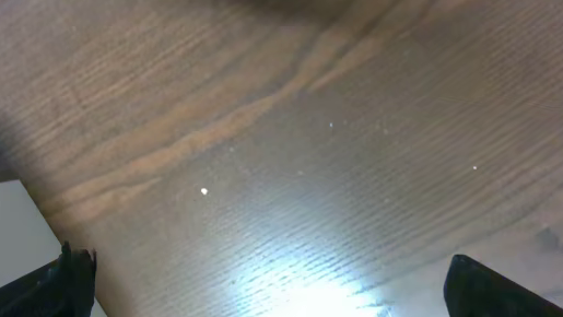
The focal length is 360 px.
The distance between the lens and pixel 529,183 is 27.4 cm.
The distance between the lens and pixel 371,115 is 27.6 cm.
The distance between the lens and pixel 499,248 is 28.0 cm.
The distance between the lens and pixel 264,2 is 27.3 cm.
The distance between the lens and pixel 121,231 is 29.7 cm.
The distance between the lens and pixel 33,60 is 28.9 cm.
